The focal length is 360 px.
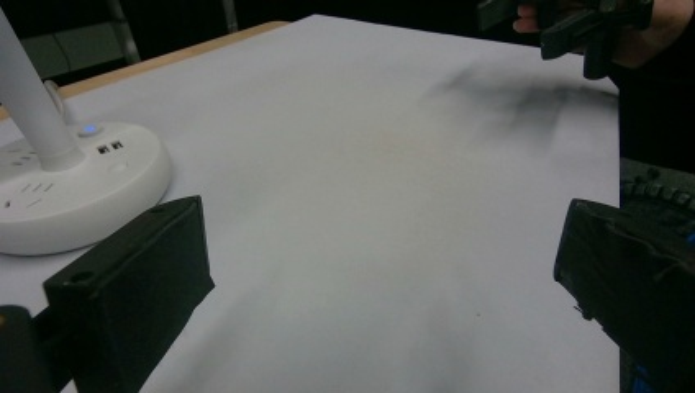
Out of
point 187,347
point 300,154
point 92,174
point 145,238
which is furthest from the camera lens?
point 300,154

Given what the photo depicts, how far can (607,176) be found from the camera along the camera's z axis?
27.0 centimetres

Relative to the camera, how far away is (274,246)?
8.35 inches

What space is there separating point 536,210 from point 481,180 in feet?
0.14

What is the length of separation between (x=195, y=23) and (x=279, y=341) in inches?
82.09

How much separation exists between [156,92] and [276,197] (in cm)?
24.1

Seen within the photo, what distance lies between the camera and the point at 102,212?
7.92 inches

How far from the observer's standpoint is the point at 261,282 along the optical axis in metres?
0.19

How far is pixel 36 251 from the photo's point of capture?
0.640ft

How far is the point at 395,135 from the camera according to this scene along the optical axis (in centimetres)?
31.8

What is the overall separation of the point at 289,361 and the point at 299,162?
0.524 feet

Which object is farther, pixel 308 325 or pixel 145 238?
pixel 308 325

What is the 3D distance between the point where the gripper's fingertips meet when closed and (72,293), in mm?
79

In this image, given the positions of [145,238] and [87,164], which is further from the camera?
[87,164]

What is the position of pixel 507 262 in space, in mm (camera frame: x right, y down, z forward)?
(92, 38, 203)

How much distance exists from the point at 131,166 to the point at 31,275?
79mm

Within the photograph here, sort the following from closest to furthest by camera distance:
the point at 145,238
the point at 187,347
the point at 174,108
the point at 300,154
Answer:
the point at 145,238
the point at 187,347
the point at 300,154
the point at 174,108

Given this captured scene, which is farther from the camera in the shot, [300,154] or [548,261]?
[300,154]

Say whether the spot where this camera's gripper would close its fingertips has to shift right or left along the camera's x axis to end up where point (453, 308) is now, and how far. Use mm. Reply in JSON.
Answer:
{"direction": "right", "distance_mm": 44}

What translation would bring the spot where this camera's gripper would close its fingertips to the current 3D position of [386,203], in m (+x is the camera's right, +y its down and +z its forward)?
(0.017, -0.003, 0.130)

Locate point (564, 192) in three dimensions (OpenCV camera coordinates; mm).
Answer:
(156, -3, 255)

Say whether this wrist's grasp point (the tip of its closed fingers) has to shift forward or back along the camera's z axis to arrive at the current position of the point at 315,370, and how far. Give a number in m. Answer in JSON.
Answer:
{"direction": "forward", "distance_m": 0.041}

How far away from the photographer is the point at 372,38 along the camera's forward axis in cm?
55.0

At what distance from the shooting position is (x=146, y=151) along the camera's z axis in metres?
0.24

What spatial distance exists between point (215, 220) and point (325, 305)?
9.7 centimetres

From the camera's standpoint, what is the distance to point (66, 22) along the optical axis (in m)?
1.32

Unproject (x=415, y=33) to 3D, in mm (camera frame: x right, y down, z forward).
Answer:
(109, -264, 572)
